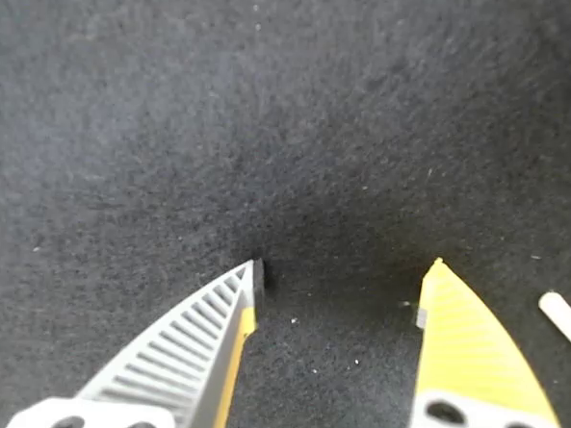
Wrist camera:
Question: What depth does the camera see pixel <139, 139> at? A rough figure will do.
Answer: Approximately 8cm

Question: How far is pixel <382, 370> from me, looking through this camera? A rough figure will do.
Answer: Approximately 11cm

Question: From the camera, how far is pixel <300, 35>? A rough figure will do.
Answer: Approximately 7cm

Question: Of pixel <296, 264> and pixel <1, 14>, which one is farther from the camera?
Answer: Pixel <296, 264>

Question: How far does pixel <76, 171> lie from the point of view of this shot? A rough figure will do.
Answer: Approximately 9cm

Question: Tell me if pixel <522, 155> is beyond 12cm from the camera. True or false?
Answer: False

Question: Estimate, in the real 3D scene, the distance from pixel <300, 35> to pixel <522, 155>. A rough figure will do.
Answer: Approximately 5cm

